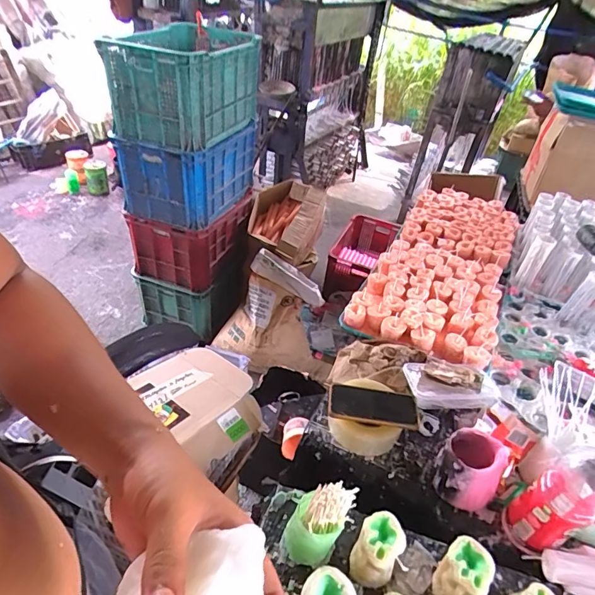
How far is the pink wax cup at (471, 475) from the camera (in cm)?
70.1
